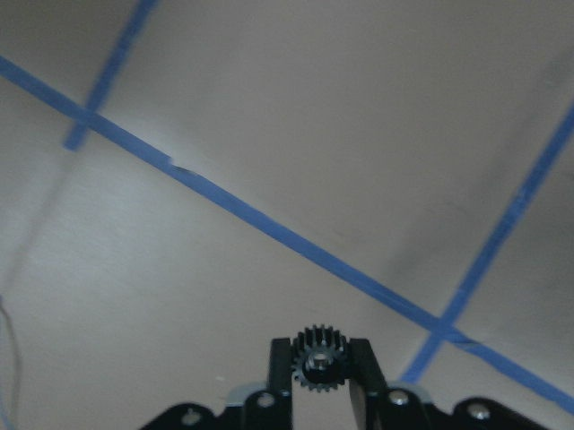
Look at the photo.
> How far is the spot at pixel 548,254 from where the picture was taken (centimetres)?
25
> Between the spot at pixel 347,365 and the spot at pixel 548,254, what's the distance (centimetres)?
17
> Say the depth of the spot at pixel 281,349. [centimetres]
15
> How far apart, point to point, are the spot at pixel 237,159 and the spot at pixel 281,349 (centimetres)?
13
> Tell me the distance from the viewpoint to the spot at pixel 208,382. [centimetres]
26
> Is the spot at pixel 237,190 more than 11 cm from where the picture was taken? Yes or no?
Yes
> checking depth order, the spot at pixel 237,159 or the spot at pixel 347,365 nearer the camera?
spot at pixel 347,365
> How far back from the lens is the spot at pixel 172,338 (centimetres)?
26
